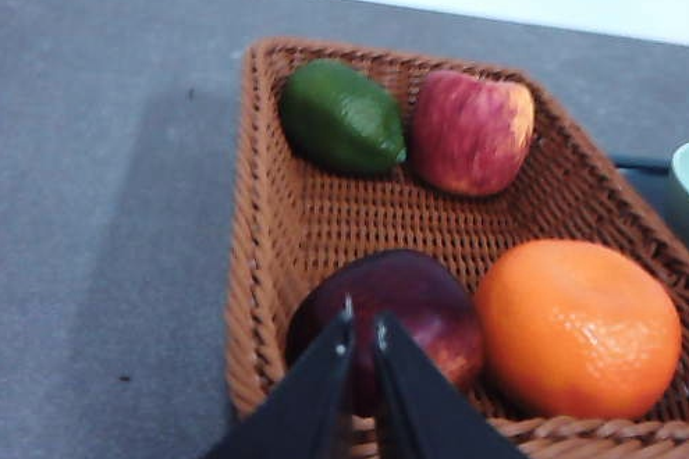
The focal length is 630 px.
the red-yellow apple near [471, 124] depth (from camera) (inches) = 13.4
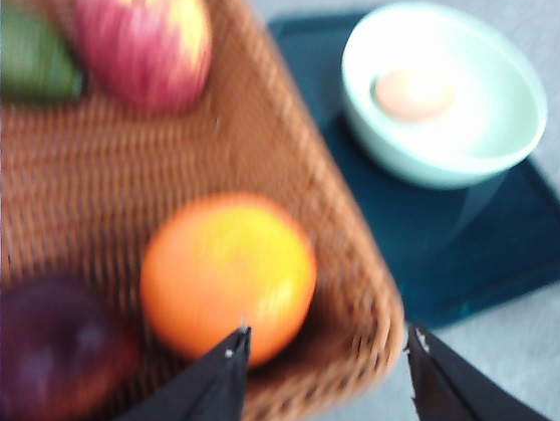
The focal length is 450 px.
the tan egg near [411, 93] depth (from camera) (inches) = 13.3
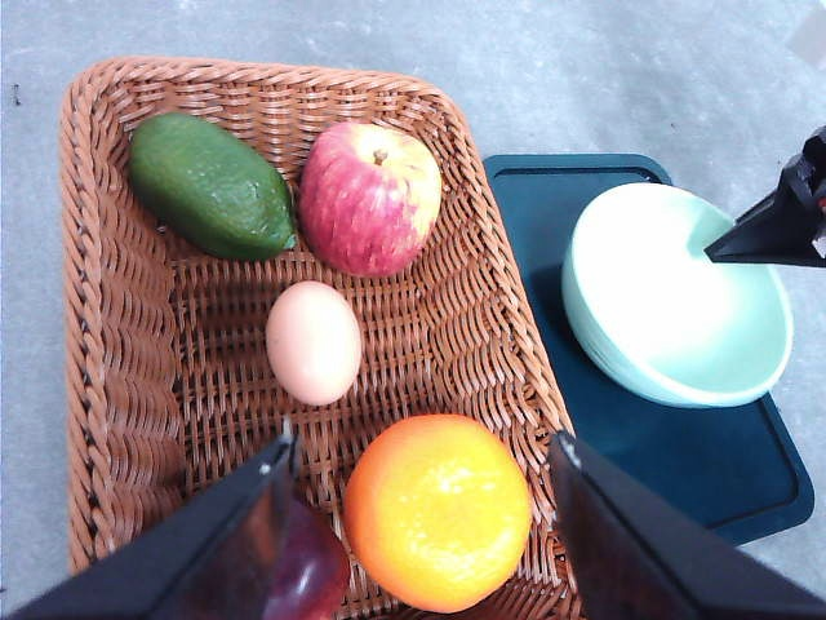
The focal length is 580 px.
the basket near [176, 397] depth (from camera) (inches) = 10.6
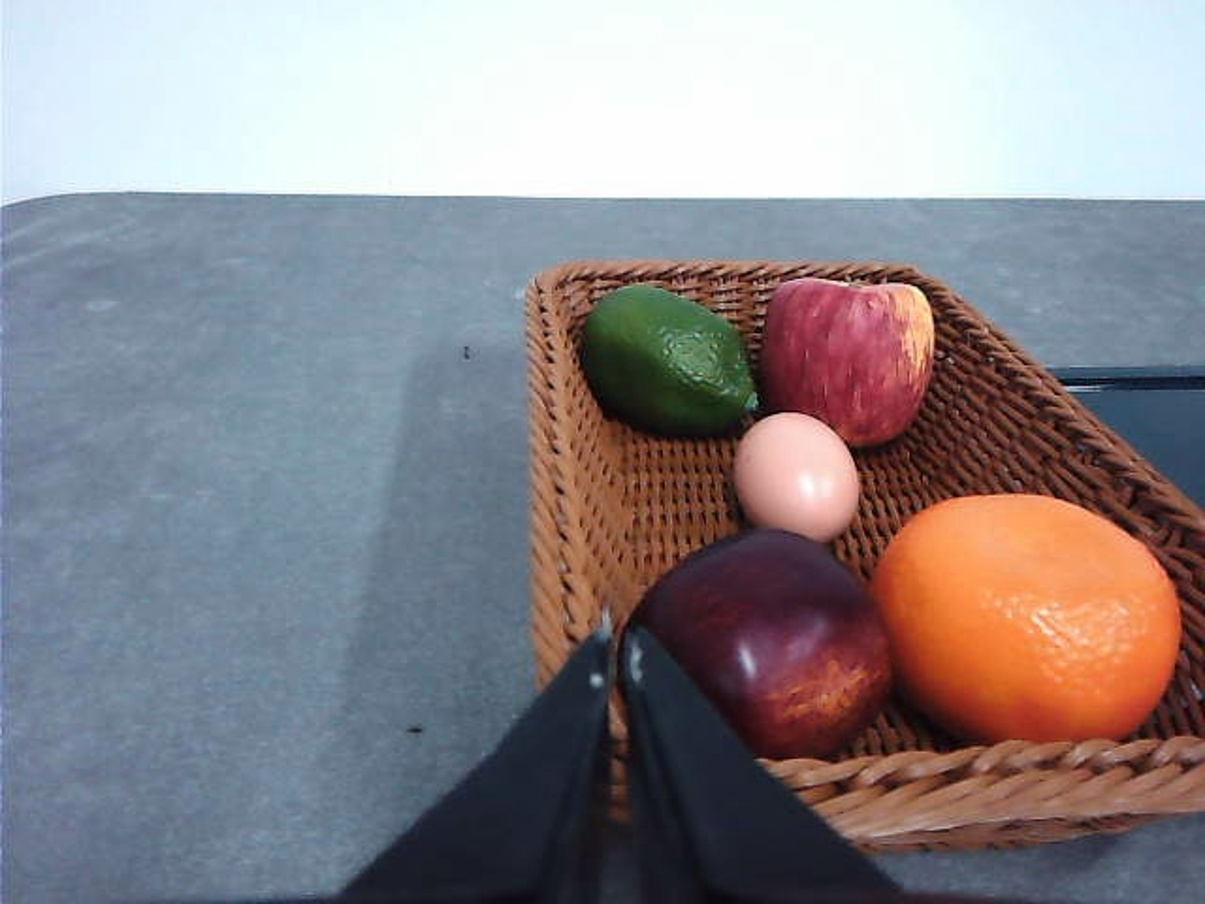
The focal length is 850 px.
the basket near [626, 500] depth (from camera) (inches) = 13.1
